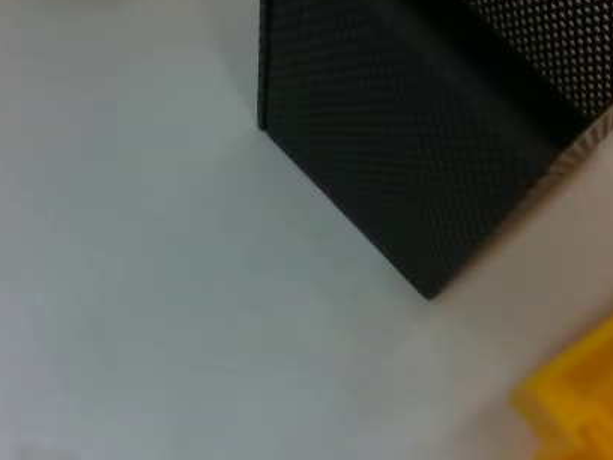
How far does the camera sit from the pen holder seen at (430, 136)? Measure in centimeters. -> 18.1 cm
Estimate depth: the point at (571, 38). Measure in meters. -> 0.242 m
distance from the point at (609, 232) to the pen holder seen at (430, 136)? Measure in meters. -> 0.104 m
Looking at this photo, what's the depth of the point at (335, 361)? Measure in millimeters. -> 244 mm
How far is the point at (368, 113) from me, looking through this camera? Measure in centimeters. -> 19.7 cm
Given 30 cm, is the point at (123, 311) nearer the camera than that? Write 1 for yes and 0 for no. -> 1
